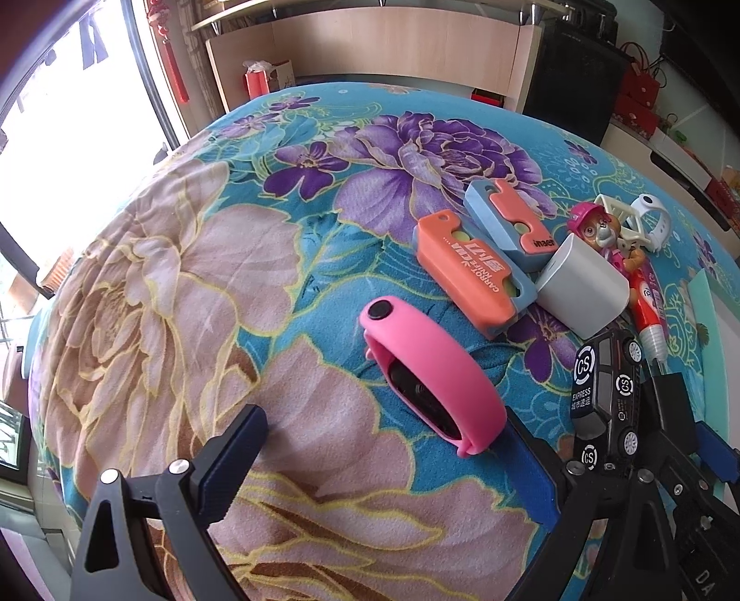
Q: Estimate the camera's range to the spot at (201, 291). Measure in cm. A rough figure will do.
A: That's 14 centimeters.
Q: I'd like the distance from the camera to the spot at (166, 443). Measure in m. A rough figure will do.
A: The spot at (166, 443) sits about 0.11 meters away.
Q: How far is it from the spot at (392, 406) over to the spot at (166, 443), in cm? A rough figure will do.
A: The distance is about 12 centimeters.
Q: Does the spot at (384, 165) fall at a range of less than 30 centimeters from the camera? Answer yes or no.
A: Yes
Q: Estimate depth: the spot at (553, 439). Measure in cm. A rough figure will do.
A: I'd say 10 centimeters.
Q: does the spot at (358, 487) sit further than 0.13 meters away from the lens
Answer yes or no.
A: No
